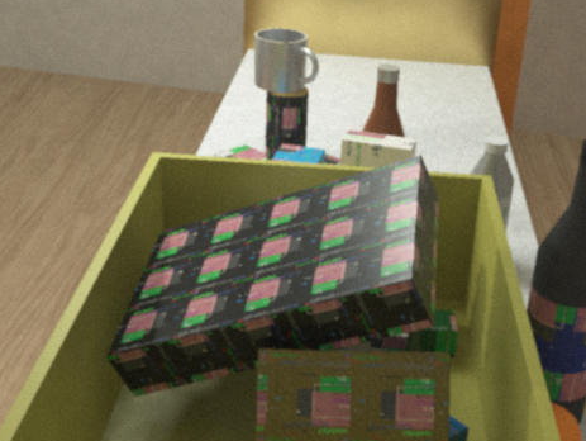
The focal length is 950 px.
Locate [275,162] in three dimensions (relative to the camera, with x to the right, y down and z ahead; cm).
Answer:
(-2.1, -6.7, 112.4)

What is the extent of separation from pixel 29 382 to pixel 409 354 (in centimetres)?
30.8

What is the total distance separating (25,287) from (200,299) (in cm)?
188.0

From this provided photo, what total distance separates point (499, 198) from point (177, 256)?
0.46 metres

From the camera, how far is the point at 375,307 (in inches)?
31.27

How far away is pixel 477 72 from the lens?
205.4cm

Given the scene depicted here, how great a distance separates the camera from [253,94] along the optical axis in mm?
1862

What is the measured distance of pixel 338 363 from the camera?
808 millimetres

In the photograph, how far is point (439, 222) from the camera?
3.724 feet

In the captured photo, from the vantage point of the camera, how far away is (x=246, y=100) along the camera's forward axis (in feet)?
6.00

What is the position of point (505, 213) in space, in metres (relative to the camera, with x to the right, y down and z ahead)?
(0.279, -0.009, 1.241)

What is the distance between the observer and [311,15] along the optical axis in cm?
208.9

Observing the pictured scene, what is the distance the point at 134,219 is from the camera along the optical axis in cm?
101.1
